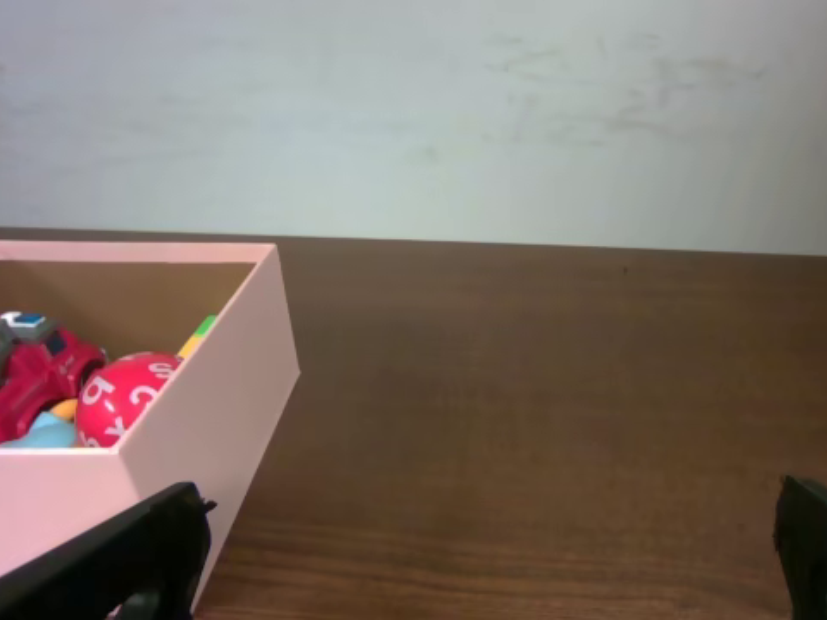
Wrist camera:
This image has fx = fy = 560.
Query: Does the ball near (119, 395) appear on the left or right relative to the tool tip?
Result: With the gripper as reference, the ball near (119, 395) sits to the left.
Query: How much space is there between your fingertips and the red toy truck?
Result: The red toy truck sits 327 mm from the gripper's fingertips.
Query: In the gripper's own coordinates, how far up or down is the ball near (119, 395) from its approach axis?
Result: For the arm to point straight at the ball near (119, 395), its up/down shift in the gripper's own frame is 68 mm down.
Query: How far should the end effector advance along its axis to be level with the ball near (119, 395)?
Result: Along the tool axis, the ball near (119, 395) sits beyond the tool tip by 138 mm.
